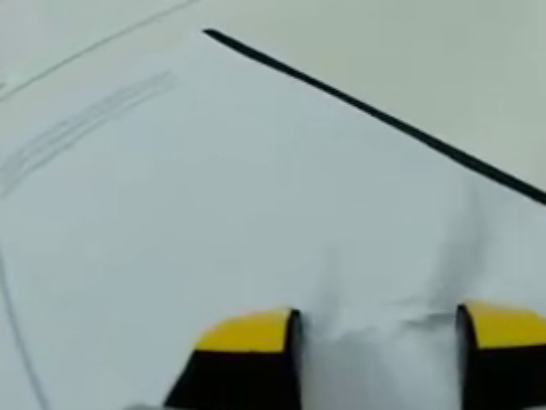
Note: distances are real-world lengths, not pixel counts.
- Between the point at [374, 386] and the point at [29, 57], what's the distance?
- Around 17.1 inches.
- Say the depth of the point at [41, 258].
- Around 6.8 inches.
- need distance the point at [75, 246] to the point at [41, 258]
- Around 0.8 inches.
- Give me the range from the camera to the point at [288, 115].
- Around 8.0 inches.
- Distance from the point at [288, 115] to the point at [368, 308]?
- Around 4.3 inches.
- Report the depth value at the point at [29, 57].
- Around 14.7 inches.
